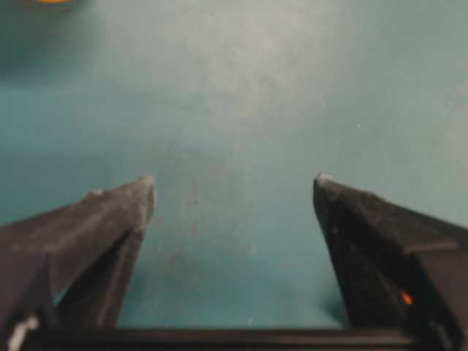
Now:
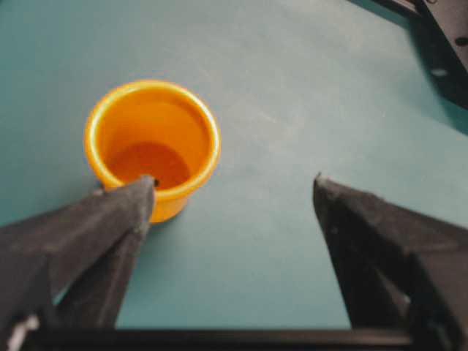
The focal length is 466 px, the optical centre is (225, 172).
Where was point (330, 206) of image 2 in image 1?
on the gripper
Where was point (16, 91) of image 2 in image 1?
out of view
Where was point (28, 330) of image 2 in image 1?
on the gripper
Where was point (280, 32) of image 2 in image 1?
out of view
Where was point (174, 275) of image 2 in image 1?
[95, 49]
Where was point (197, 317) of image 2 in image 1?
[126, 88]
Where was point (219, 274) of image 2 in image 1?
[147, 44]
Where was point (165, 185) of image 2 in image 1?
out of view
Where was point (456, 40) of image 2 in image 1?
out of view
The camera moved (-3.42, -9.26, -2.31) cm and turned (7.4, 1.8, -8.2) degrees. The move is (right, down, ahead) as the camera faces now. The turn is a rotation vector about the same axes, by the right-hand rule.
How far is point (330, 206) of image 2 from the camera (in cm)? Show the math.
Same point in image 1: it moves with the camera, so can't triangulate
Estimated depth ~ 14.4 cm
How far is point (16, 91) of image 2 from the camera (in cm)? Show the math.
Same point in image 1: out of view, so can't triangulate
Estimated depth ~ 26.8 cm
